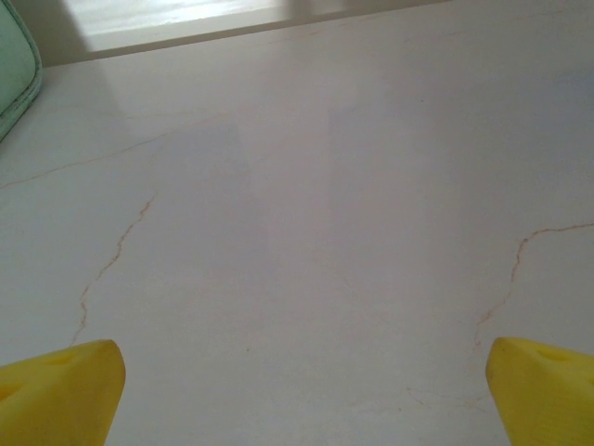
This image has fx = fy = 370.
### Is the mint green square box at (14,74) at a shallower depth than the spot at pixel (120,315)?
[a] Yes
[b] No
b

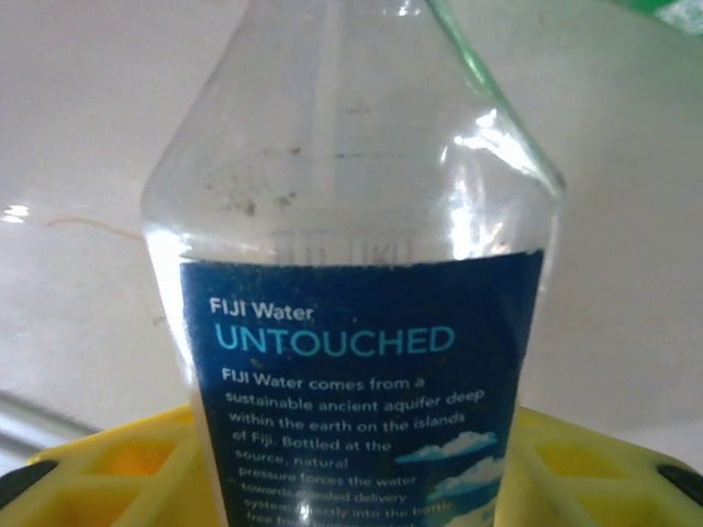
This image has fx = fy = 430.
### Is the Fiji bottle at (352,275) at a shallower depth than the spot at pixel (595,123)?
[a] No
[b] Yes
b

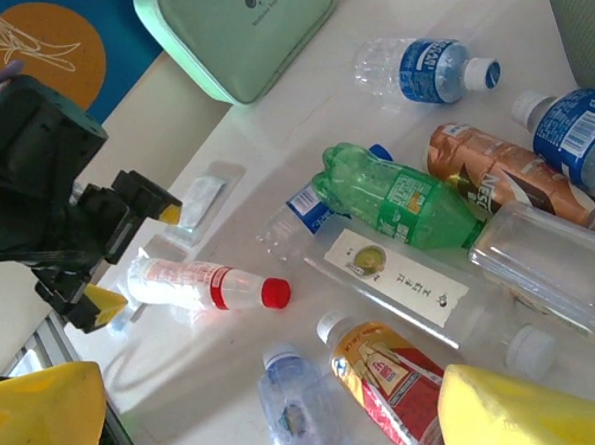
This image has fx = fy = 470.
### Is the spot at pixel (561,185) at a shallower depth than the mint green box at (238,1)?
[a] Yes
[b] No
a

